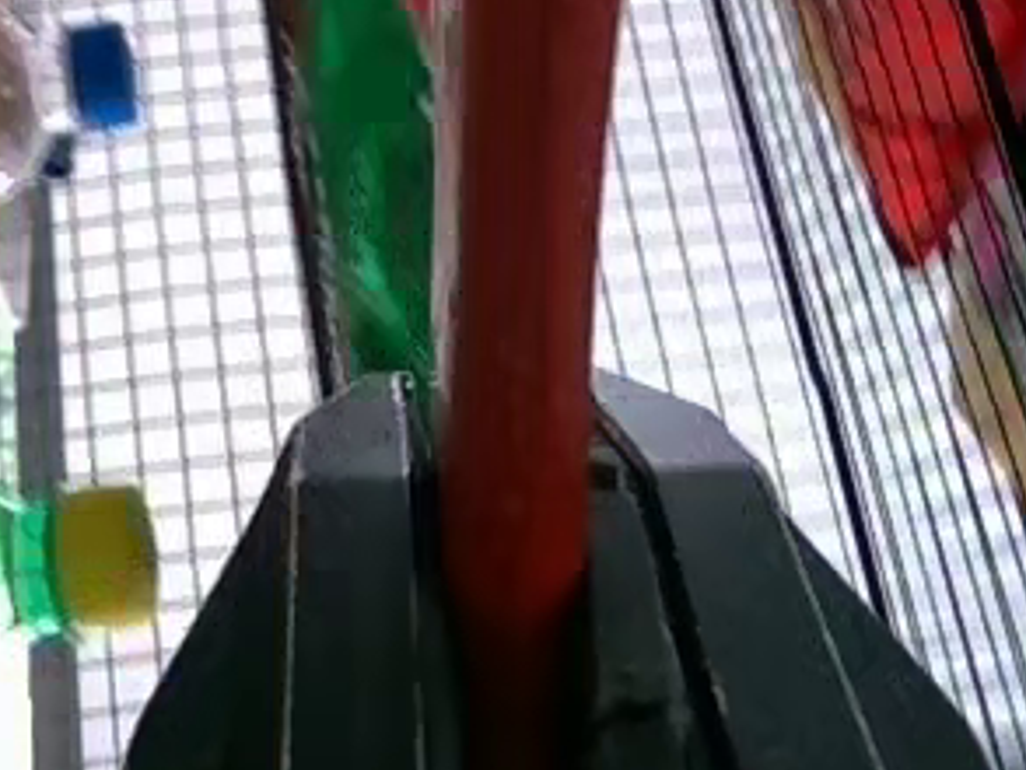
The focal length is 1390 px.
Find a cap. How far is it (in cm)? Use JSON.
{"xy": [106, 537], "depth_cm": 31.3}
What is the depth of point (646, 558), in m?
0.072
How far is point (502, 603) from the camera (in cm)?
6.9
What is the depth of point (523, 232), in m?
0.062
